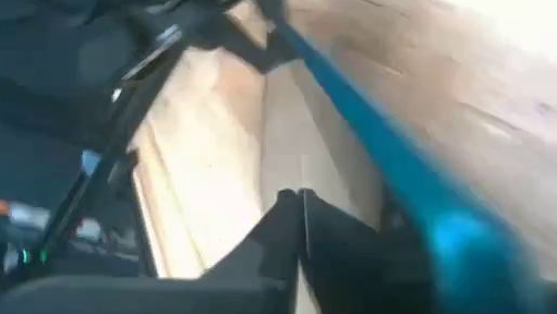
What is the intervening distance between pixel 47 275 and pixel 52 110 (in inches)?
8.06

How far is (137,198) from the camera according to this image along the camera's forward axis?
358 mm

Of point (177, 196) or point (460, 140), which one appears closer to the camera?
point (460, 140)

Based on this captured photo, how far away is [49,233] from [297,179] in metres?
0.399

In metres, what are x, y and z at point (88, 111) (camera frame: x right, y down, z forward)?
(-0.249, -0.060, 0.460)

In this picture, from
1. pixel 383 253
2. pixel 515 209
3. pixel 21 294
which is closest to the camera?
pixel 21 294

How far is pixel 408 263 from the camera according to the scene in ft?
0.209

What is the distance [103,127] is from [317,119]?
366 millimetres

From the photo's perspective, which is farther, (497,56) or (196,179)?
(196,179)

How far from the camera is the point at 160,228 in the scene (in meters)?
0.306

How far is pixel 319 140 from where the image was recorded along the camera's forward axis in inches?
8.15

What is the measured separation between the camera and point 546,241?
0.118 m

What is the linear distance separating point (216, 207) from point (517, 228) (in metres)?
0.186

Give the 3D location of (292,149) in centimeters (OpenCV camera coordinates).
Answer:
(0.9, -0.5, 22.0)

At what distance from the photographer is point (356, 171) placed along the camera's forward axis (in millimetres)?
181

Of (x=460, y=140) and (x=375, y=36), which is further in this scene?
(x=375, y=36)

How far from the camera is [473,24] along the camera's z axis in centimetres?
16.1

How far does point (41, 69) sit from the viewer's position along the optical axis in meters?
0.421

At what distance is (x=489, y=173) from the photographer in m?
0.137

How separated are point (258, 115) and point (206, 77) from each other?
4.16 inches

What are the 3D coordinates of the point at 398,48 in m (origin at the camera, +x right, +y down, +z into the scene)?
(0.065, -0.058, 0.187)

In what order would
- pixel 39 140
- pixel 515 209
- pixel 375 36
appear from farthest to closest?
pixel 39 140, pixel 375 36, pixel 515 209

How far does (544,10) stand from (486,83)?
36 mm
